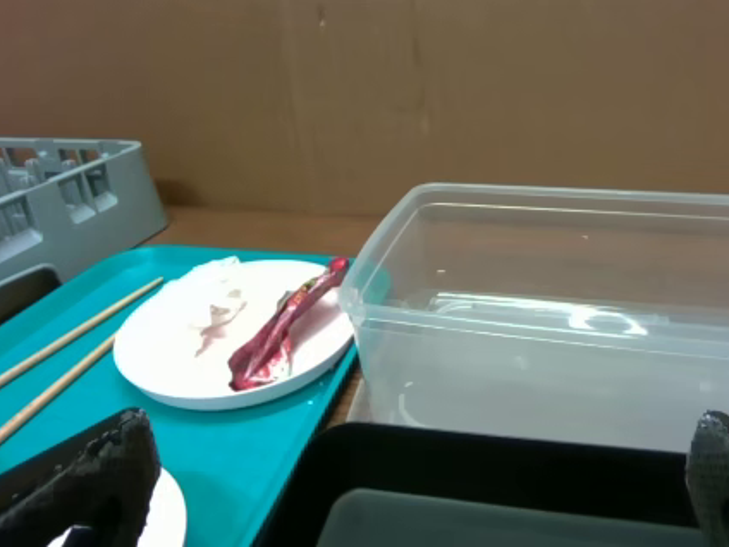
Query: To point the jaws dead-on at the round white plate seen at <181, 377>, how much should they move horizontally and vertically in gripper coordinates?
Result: Aligning the claw with the round white plate seen at <181, 377> in the end effector's frame takes 17.4 cm left and 18.9 cm down.
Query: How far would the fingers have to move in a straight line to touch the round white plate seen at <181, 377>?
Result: Around 35.9 cm to the round white plate seen at <181, 377>.
